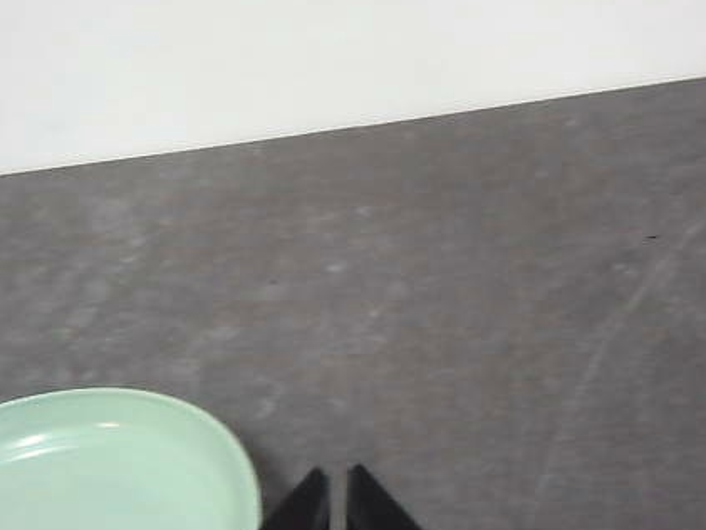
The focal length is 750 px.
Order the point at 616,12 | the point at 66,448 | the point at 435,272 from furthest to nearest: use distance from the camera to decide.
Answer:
the point at 616,12 > the point at 435,272 > the point at 66,448

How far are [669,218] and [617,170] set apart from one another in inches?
3.40

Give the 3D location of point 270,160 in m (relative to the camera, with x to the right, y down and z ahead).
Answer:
(-0.073, -0.092, 0.671)

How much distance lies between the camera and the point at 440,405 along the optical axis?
1.100 feet

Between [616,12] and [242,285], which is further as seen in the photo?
[616,12]

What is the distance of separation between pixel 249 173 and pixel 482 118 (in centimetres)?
21.3

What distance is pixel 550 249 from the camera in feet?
1.477

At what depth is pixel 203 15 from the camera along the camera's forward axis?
671 millimetres

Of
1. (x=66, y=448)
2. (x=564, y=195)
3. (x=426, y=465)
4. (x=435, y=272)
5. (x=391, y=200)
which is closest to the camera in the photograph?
(x=426, y=465)

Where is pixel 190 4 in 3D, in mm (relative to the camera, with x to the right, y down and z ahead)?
(-140, -224, 666)

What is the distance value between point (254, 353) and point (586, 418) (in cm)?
17.1

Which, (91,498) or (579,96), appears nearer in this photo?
(91,498)

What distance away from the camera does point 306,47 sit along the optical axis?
2.240 ft

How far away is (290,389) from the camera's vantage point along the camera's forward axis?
0.362 meters

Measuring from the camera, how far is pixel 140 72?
2.281 ft

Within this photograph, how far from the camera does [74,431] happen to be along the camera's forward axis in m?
0.336

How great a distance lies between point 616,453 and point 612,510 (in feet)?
0.100

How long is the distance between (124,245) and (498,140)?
30.9cm

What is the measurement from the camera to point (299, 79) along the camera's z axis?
27.41 inches

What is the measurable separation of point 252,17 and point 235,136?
0.109m

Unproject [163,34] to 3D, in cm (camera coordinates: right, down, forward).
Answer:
(-16.7, -20.3, 67.8)

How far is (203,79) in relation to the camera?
69.7cm

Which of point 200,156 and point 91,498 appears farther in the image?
point 200,156
